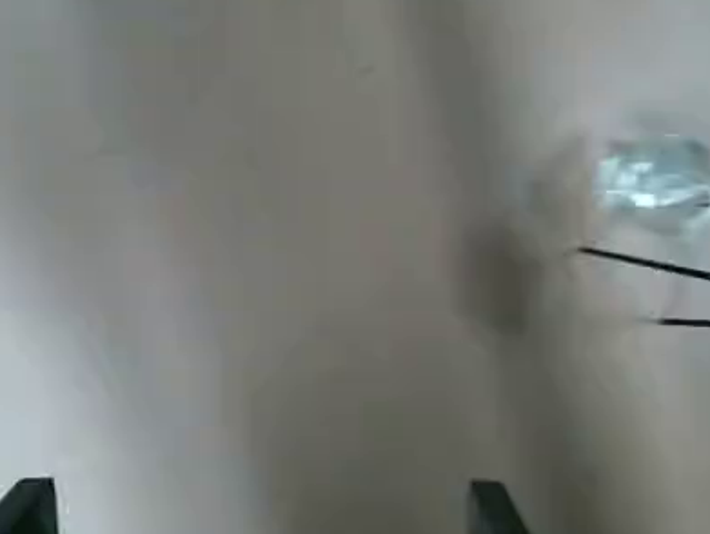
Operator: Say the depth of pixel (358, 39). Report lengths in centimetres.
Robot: approximately 48.1 centimetres
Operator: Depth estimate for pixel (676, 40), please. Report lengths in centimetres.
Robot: approximately 59.1 centimetres
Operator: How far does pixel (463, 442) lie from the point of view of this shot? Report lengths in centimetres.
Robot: approximately 56.8 centimetres
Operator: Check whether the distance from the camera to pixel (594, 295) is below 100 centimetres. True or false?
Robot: true
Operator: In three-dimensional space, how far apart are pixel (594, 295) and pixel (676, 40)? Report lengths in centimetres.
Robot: approximately 21.8 centimetres
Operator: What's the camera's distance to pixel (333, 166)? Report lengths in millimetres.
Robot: approximately 488 millimetres
